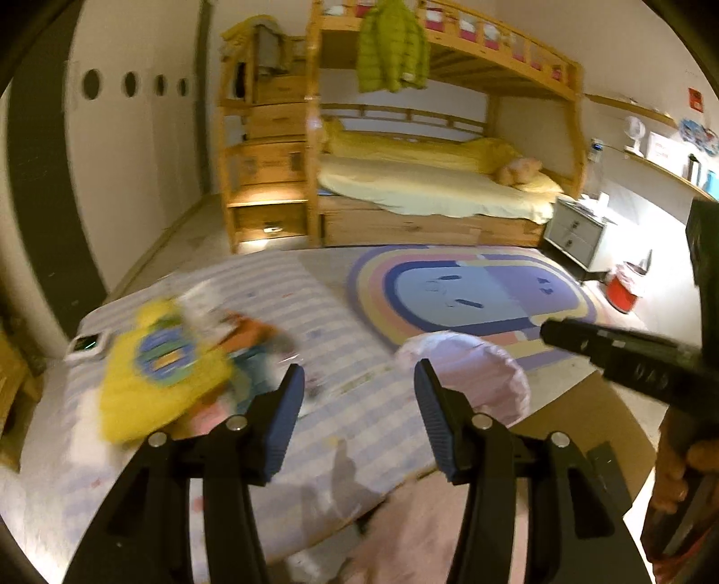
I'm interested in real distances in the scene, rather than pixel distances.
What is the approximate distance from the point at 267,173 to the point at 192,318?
1507mm

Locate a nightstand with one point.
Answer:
(575, 234)

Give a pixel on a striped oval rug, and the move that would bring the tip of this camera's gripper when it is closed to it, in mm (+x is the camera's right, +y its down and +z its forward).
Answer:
(472, 292), offset (512, -85, 1042)

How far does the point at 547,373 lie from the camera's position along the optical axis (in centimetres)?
80.3

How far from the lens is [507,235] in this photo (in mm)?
1543

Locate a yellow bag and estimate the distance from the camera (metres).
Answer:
[157, 369], 0.184 metres

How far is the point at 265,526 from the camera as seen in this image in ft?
0.520

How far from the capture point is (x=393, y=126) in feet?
7.461

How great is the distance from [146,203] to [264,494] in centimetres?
178.0

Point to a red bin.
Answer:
(625, 292)

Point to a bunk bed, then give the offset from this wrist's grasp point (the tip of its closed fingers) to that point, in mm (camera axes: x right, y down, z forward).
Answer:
(427, 180), offset (393, -739, 1304)

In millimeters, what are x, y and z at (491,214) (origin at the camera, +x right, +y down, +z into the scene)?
(780, -526, 1429)

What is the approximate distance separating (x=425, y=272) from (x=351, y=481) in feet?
3.848

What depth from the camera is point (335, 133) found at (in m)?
1.836

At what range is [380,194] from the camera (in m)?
1.274

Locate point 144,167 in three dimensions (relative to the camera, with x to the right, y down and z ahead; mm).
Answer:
(-1285, -818, 1138)

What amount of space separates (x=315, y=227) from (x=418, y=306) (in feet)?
2.201

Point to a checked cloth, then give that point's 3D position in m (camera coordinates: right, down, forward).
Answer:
(315, 315), at (-0.059, 0.015, 0.373)

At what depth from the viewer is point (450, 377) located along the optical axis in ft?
1.981

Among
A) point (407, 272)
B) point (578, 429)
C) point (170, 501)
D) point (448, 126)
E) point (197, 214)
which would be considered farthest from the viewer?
point (448, 126)

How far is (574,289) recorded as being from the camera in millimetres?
1266

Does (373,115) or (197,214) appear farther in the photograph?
(373,115)

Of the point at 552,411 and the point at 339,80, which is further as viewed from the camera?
the point at 339,80
